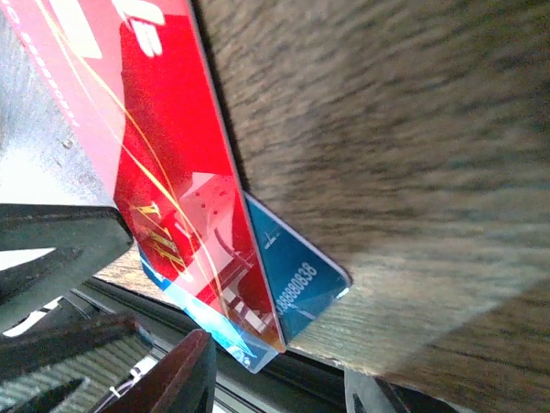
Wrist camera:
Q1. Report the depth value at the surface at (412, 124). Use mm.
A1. 32 mm

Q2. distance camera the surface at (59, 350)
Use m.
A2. 0.072 m

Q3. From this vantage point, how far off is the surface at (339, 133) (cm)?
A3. 3.8 cm

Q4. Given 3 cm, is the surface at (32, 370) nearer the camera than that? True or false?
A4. false

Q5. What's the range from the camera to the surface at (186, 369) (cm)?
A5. 6.7 cm

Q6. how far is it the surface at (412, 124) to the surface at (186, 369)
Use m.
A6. 0.059 m

